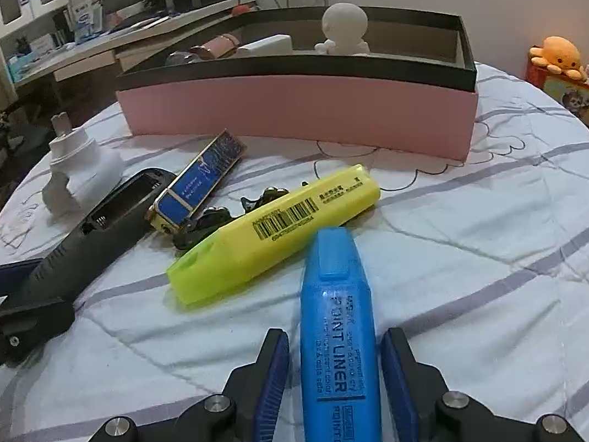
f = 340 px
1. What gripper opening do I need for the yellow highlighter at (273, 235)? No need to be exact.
1 inch
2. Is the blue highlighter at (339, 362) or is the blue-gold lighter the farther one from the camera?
The blue-gold lighter
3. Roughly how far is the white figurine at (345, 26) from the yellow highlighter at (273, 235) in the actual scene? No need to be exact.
9 inches
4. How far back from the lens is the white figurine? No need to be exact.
10 inches
